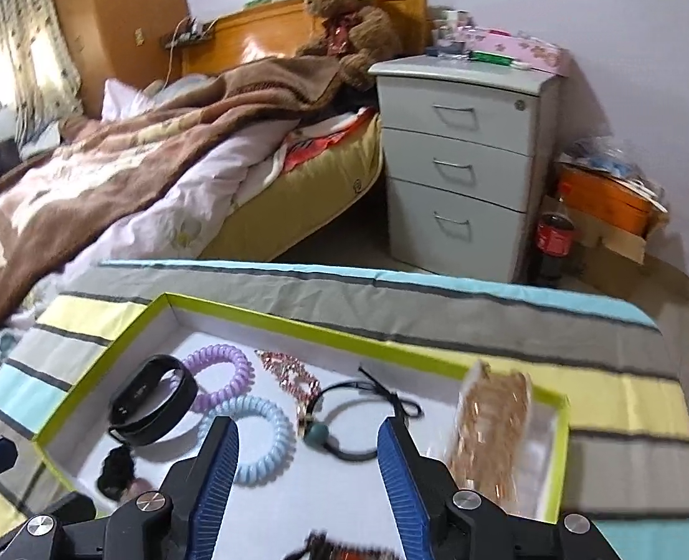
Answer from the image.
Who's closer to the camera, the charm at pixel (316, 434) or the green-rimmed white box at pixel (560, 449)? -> The green-rimmed white box
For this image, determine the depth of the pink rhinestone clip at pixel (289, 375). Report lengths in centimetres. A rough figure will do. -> Roughly 23 cm
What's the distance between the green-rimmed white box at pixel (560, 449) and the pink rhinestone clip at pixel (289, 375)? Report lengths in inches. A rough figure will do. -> Roughly 6 in
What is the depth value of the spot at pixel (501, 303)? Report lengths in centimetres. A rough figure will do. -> Roughly 27 cm
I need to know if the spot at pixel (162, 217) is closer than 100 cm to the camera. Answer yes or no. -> Yes
